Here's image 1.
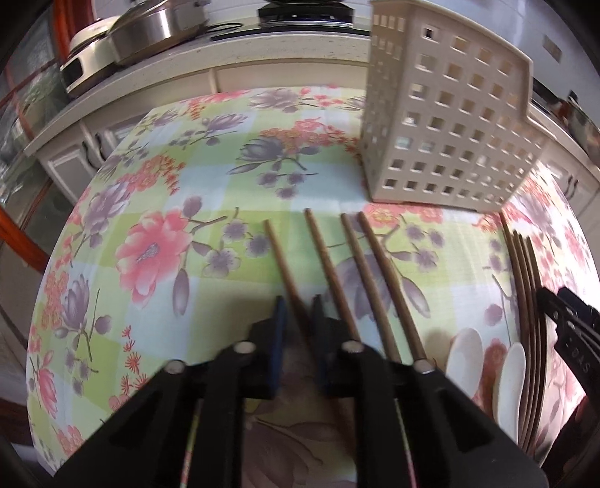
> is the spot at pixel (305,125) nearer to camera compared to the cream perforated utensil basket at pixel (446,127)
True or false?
false
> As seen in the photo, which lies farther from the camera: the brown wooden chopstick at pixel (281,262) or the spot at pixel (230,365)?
brown wooden chopstick at pixel (281,262)
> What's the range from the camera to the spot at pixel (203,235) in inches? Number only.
6.3
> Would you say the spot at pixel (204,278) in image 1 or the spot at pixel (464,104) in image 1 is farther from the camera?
spot at pixel (204,278) in image 1
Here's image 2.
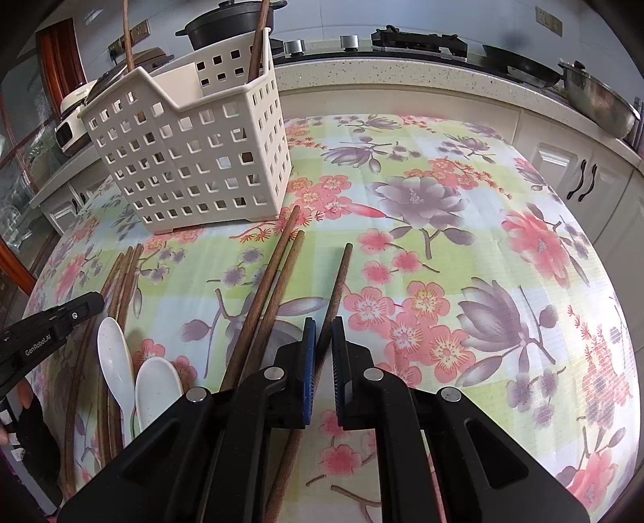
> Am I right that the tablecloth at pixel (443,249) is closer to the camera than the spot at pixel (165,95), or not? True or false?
false
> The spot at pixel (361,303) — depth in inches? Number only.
5.6
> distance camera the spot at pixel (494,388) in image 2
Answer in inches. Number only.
3.9
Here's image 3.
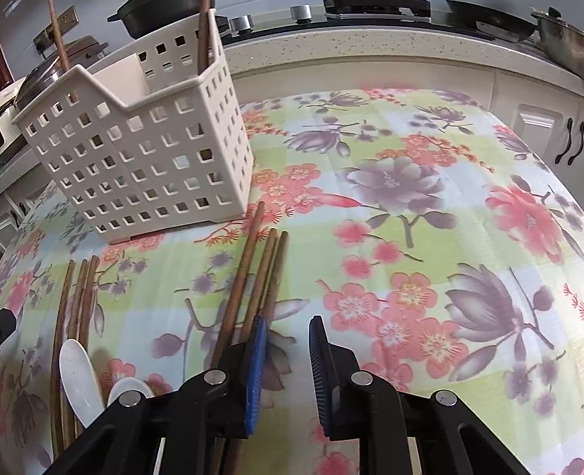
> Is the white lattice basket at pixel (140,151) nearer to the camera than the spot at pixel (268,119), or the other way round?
white lattice basket at pixel (140,151)
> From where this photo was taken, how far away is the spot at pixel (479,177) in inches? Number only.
7.7
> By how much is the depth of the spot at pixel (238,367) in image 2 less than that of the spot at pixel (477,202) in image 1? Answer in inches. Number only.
1.3
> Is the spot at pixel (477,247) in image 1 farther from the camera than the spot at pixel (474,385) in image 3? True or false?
true
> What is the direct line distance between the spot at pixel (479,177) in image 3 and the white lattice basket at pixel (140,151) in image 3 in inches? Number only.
10.2
